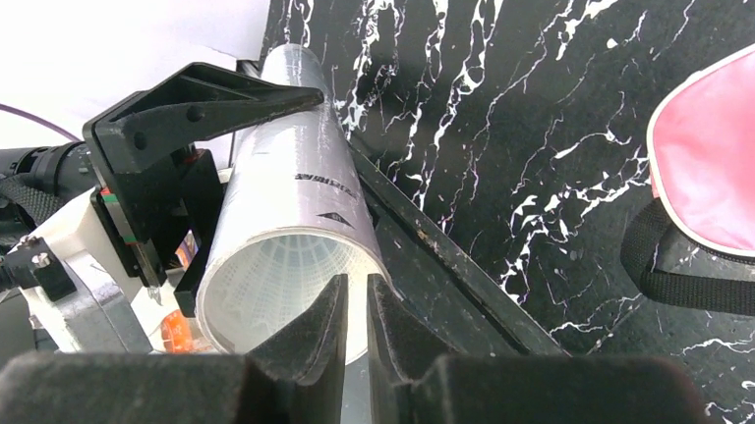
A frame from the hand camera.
Input: Someone sees this photo reflected in a mirror. Which half, left or right, should they look at to find the black strap @ (735, 296)?
Output: left
Input: A gripper heading camera-right to come level with the black strap @ (735, 296) halts here. Which error is this, overshot or stopped short?
Output: stopped short
